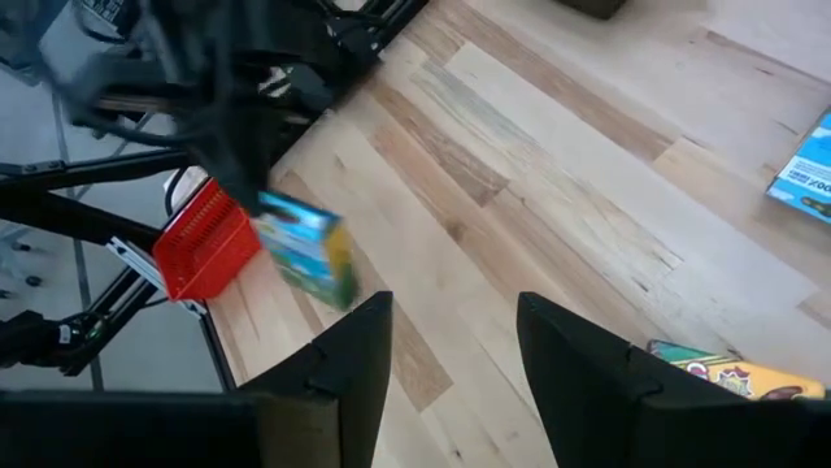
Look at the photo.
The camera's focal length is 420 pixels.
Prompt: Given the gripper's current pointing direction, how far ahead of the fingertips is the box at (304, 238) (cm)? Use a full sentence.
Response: For the fingertips to be even with the box at (304, 238), the arm must advance 18.1 cm.

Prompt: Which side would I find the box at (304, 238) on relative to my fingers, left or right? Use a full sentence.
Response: In the photo, the box at (304, 238) is found to the left of the gripper.

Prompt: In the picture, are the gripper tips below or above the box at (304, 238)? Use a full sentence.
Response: In the picture, the gripper tips are below the box at (304, 238).

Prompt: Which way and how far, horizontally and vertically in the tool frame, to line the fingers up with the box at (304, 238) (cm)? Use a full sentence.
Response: The in-plane displacement from the gripper axis to the box at (304, 238) amounts to 8.9 cm left and 5.0 cm down.

